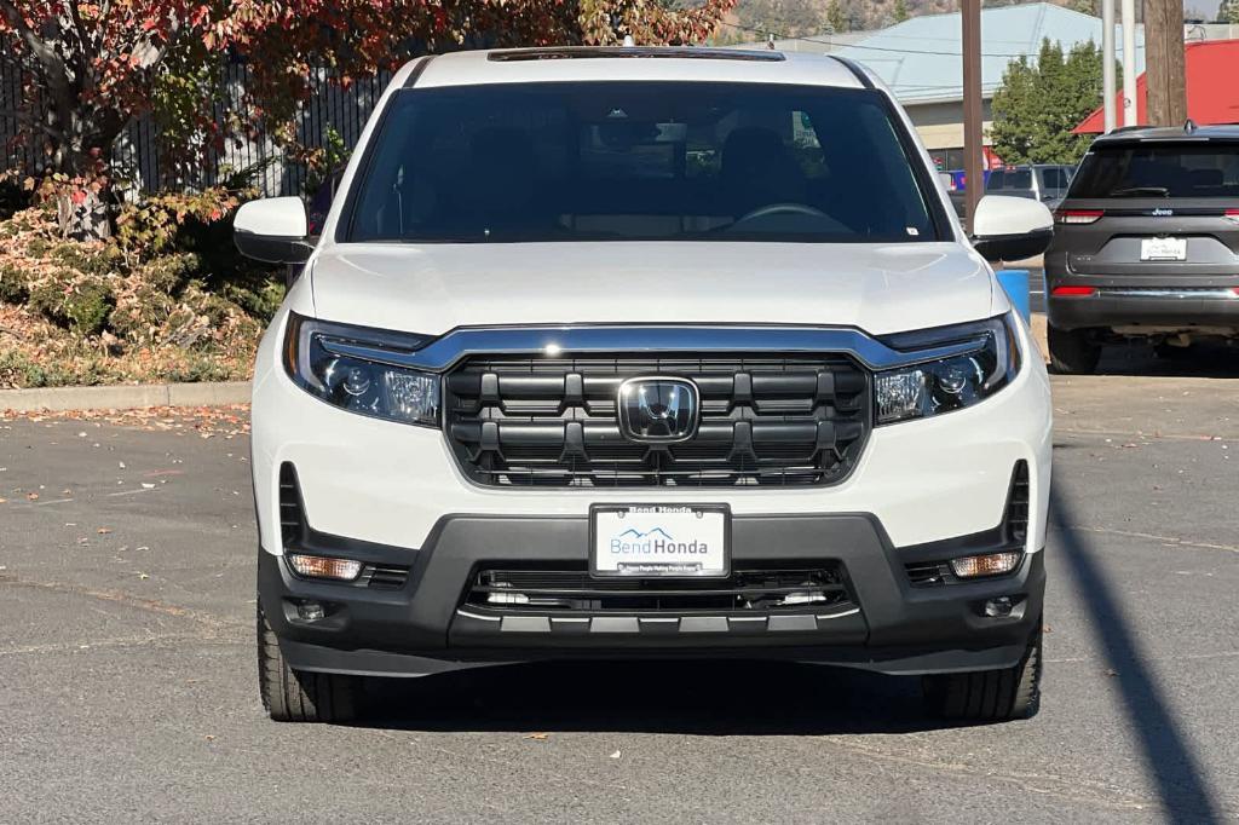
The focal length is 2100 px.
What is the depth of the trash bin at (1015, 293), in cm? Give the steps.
Edge pixels: (1024, 269), (1028, 323)
Real size ~ 36.0 cm
Size in the image = sqrt((1028 - 1024)**2 + (323 - 269)**2) = 54 px
Distance = focal length * real size / size in the image = 2100 * 36.0 / 54 = 1400.0 cm
